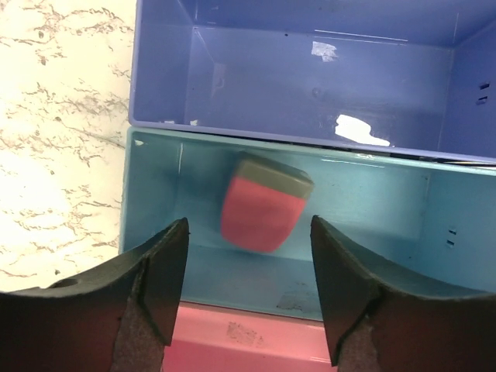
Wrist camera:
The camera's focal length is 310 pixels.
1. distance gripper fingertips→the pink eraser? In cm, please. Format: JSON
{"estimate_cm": 2.9}
